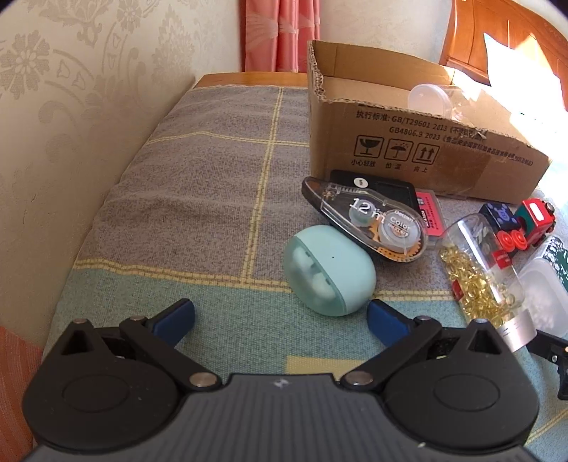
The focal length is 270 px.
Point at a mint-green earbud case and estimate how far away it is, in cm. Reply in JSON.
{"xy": [329, 269], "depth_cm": 13.9}
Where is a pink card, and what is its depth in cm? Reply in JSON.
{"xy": [430, 213], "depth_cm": 18.7}
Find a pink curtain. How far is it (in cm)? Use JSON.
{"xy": [280, 36], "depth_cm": 63.9}
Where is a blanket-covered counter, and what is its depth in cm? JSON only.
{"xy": [199, 185], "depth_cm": 20.7}
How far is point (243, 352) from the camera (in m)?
0.14
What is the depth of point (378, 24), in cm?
94.5
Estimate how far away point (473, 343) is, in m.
0.07
